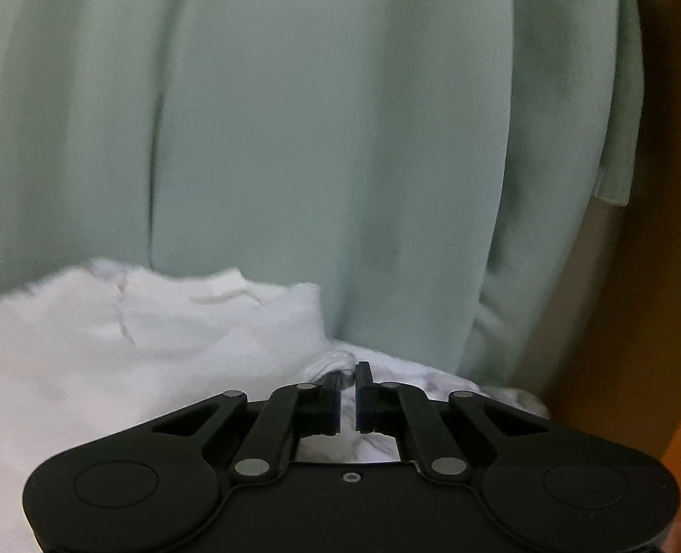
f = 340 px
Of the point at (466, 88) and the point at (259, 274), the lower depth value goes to the point at (466, 88).
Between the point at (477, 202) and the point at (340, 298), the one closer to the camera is the point at (477, 202).
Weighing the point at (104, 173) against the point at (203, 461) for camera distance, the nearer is the point at (203, 461).
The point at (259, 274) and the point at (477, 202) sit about 23 cm from each other.
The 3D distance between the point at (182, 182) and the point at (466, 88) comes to 30 cm.
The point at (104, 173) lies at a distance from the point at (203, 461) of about 44 cm.
